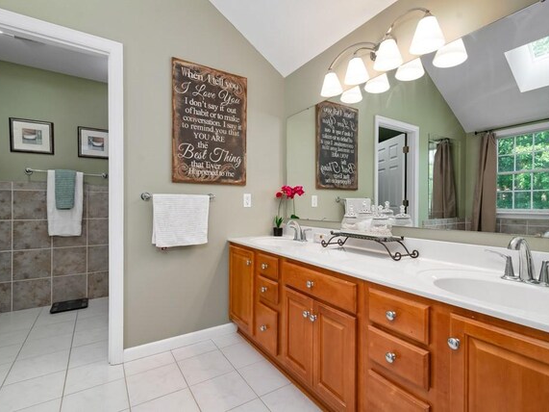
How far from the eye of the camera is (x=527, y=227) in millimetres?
1197

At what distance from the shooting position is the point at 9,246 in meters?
2.79

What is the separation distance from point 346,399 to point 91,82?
12.7ft

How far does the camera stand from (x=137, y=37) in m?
1.99

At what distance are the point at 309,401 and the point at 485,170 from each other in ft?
5.04

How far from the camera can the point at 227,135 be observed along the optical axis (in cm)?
231

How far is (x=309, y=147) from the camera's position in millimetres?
2451

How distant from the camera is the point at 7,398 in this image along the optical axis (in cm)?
157

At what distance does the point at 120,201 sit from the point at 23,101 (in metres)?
2.07

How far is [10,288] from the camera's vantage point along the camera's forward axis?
2.79 metres

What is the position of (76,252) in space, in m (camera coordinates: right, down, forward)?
(-2.20, 0.52, 3.09)

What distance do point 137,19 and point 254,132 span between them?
1154mm

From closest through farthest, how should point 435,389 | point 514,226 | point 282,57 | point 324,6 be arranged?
point 435,389 → point 514,226 → point 324,6 → point 282,57

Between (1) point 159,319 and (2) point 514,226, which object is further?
(1) point 159,319

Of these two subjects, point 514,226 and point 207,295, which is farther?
point 207,295

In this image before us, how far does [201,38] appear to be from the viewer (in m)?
2.23

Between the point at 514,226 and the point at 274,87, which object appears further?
the point at 274,87

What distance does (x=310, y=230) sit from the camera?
2.34 m

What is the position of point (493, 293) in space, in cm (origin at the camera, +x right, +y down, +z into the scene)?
(88, 35, 110)

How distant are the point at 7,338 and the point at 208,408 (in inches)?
77.2

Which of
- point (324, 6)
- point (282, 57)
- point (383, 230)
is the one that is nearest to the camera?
point (383, 230)

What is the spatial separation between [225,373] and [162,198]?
127 cm

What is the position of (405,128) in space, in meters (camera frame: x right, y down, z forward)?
(0.82, -0.48, 1.71)
